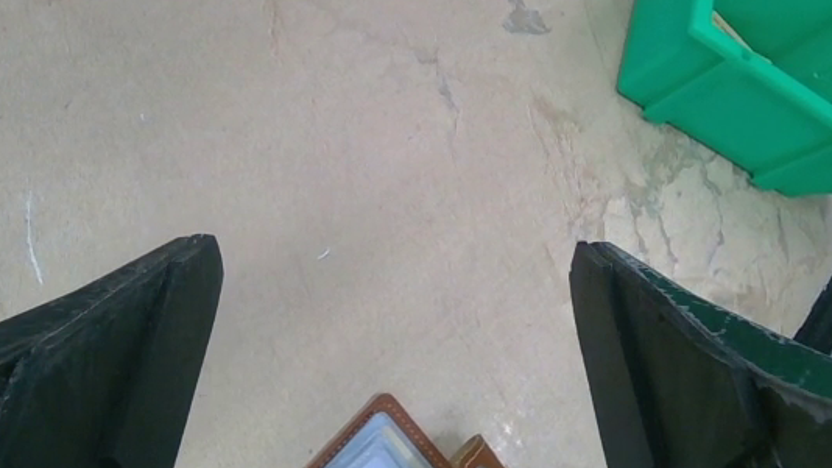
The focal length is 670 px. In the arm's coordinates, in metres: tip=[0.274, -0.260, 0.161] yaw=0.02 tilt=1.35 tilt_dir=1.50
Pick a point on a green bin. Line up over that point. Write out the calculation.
Green bin: at (747, 77)
Going straight down, the gripper lands at: (268, 365)
Gap right in the picture ≈ 0.226 m
Gap up in the picture ≈ 0.155 m
Picture right, in the arm's axes = (cos(yaw), sin(yaw)) = (cos(0.02), sin(0.02)) = (1.000, 0.020)
Picture up, in the arm's axes = (-sin(yaw), cos(yaw)) = (-0.020, 1.000)
Move = gap right * picture right + gap up * picture up = 0.226 * (1.000, 0.020) + 0.155 * (-0.020, 1.000) = (0.223, 0.160) m
Goal = tip + move = (0.274, -0.260) + (0.223, 0.160) = (0.497, -0.100) m
Distance to move = sqrt(0.223^2 + 0.160^2) = 0.274 m
Already lined up (within 0.02 m)? 0.274 >= 0.02, so no
